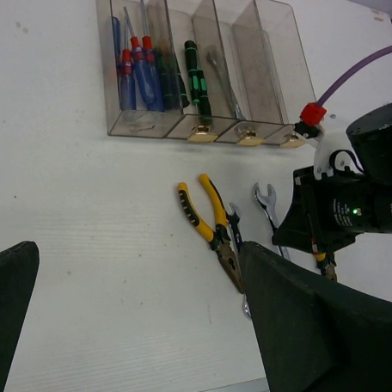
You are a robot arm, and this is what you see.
Is the slim silver wrench located at (225,82) still farther away than 60 cm along the line the tool tip is pointing? Reply YES or NO. -> NO
gripper has to go right for the slim silver wrench located at (225,82)? Reply YES or NO. -> YES
